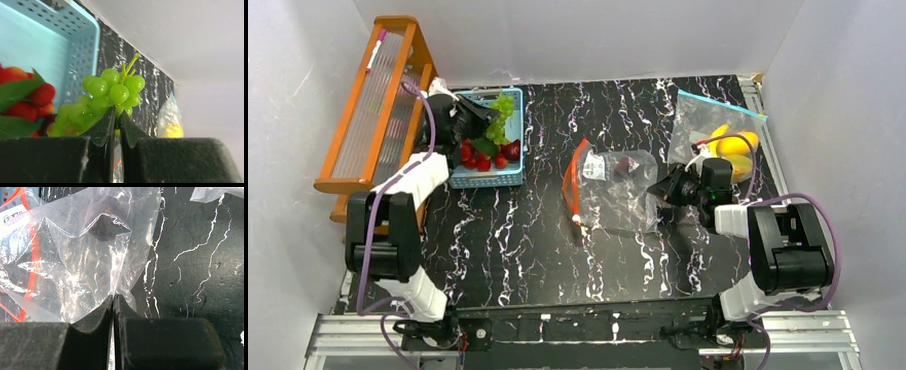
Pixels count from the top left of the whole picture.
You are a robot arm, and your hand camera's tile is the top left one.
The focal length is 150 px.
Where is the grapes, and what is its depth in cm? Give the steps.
Position in the image: (114, 91)
Opposite edges: (110, 99), (127, 88)
Apparent size = sqrt((127 - 110)**2 + (99 - 88)**2) = 20 px
Physical size ~ 1.9 cm
Distance = focal length * physical size / apparent size = 150 * 1.9 / 20 = 14.2 cm
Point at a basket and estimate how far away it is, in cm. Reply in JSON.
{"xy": [76, 45], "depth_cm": 29.7}
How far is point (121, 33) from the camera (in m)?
0.473
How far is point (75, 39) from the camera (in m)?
0.300
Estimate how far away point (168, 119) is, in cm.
63.3
